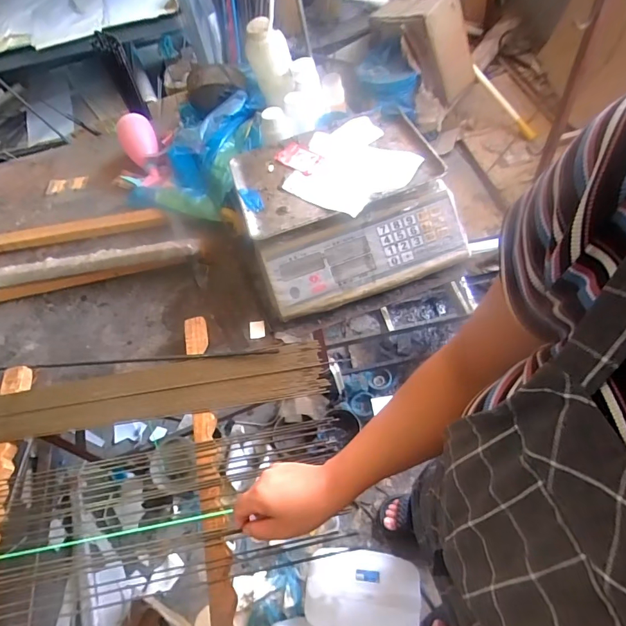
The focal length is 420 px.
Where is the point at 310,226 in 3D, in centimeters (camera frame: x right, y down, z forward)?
(-0.5, -13.7, 66.2)

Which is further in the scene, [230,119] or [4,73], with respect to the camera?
[4,73]

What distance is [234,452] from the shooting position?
4.231 feet

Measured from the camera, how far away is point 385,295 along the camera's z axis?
2.236ft

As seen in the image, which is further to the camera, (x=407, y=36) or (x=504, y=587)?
(x=407, y=36)

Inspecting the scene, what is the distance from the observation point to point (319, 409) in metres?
1.361

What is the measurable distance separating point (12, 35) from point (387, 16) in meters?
1.285

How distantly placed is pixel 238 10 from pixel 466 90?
3.295ft

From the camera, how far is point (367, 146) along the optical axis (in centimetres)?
73.4

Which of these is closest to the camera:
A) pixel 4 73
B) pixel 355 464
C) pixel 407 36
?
pixel 355 464

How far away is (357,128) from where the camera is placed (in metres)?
0.747

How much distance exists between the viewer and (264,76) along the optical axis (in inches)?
36.98

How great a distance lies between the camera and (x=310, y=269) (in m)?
0.673

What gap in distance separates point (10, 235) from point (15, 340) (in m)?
0.240

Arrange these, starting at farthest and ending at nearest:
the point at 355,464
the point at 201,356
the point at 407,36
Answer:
the point at 407,36 → the point at 201,356 → the point at 355,464

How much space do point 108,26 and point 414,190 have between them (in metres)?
1.196

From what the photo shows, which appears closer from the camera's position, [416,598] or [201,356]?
[201,356]

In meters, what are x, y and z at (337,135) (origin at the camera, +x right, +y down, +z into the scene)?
(0.044, -0.315, 0.744)

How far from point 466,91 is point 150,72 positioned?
1.312 meters

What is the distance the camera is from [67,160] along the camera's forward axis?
40.29 inches

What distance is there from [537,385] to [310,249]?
476 mm

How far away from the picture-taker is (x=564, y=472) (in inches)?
8.98

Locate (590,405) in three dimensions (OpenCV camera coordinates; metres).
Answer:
(0.144, 0.048, 0.218)
